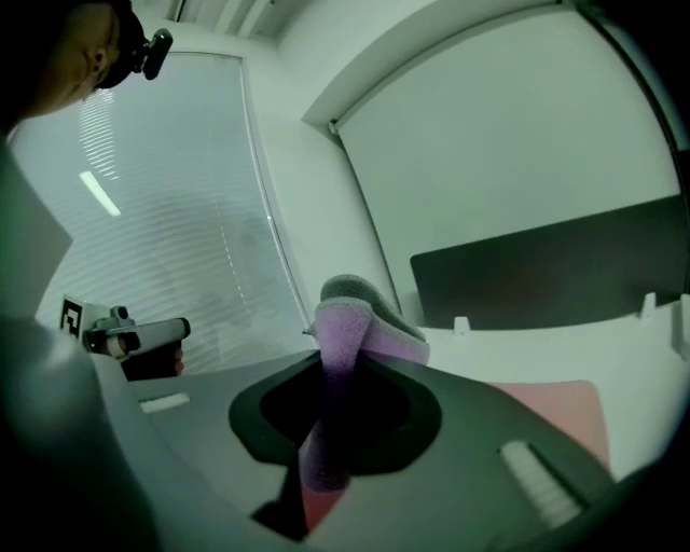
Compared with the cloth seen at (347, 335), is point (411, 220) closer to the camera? No
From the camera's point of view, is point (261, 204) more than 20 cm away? Yes
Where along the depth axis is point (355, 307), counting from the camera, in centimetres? 8.9 cm
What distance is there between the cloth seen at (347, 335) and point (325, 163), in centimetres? 80.1 cm
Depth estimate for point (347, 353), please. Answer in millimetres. 86 mm
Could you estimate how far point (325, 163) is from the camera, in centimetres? 67.5 cm
